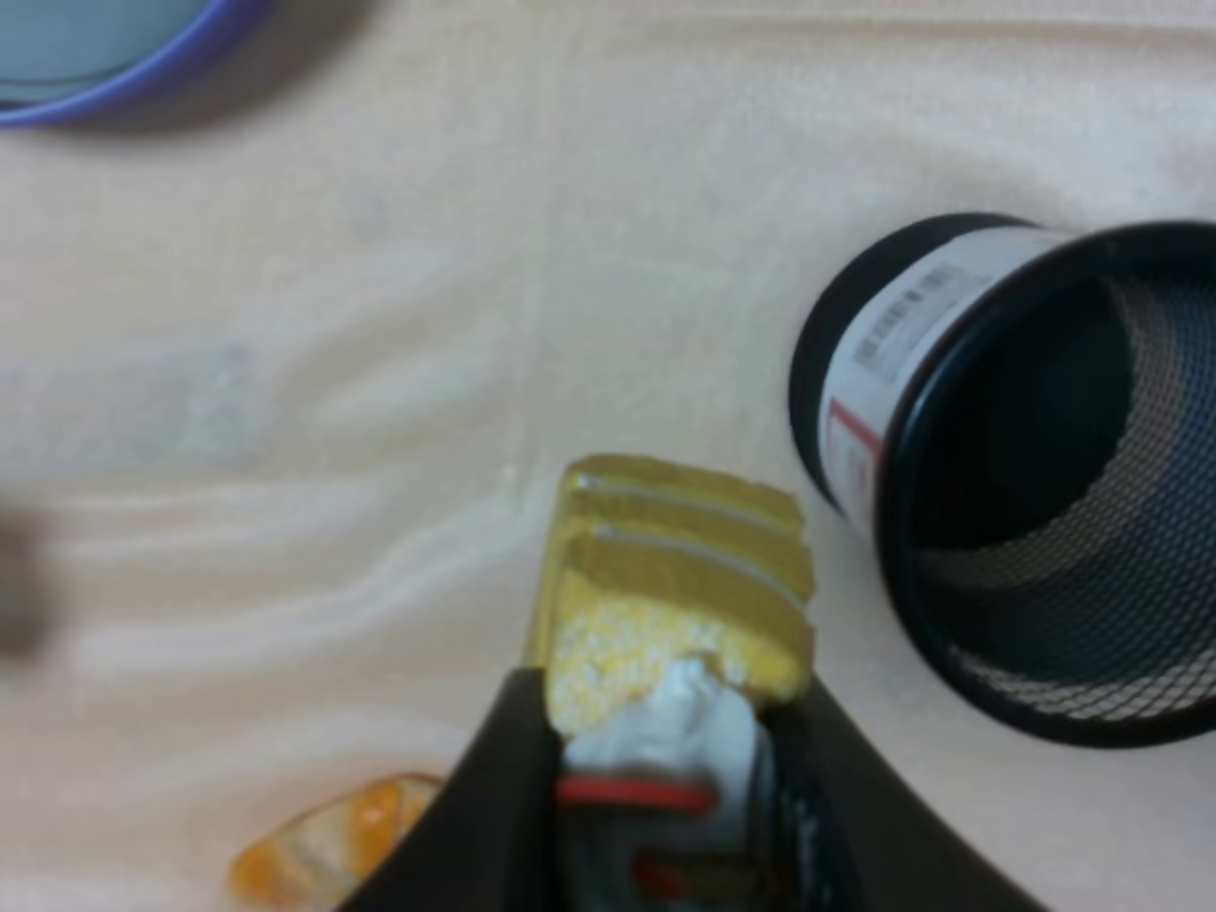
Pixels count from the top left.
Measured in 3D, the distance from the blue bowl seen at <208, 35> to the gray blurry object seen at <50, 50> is 4.9 centimetres.
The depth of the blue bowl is 22.8 centimetres.
